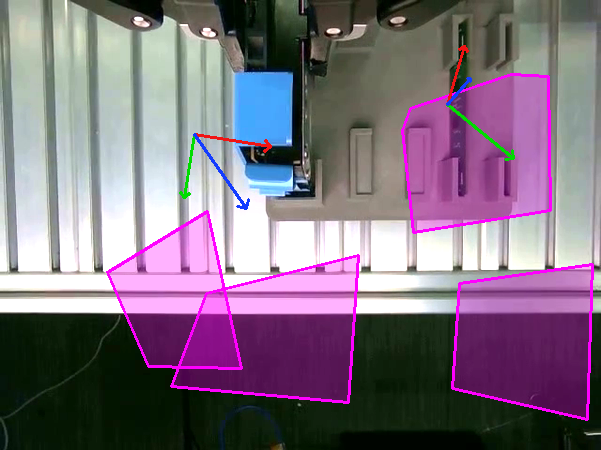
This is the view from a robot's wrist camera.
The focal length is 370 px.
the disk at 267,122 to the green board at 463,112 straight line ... 221 millimetres
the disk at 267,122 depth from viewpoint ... 119 millimetres
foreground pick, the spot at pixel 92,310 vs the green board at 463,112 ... The green board at 463,112
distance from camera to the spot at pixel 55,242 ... 333 millimetres
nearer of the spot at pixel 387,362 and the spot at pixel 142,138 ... The spot at pixel 142,138
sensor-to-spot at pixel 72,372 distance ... 1170 millimetres
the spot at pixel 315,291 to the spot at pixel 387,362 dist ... 926 millimetres
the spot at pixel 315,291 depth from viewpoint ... 323 millimetres
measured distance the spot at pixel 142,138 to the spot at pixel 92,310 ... 160 millimetres
